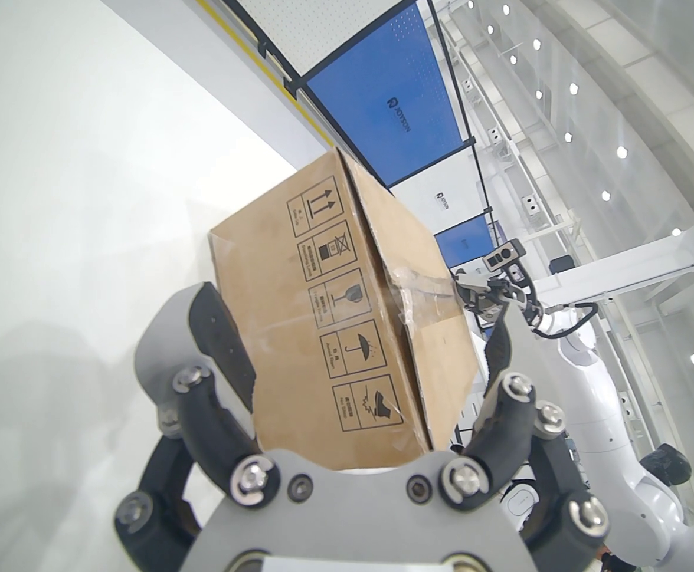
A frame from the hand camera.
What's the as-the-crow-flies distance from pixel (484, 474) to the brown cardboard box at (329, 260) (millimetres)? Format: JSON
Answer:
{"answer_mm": 180}
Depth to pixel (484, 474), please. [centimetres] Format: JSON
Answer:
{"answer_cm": 5.9}
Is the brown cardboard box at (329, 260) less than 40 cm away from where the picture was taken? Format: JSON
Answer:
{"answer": true}
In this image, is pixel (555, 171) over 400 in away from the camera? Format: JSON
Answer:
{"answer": false}
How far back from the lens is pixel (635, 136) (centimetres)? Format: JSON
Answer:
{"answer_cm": 371.1}
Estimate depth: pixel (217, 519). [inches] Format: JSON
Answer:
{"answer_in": 2.2}
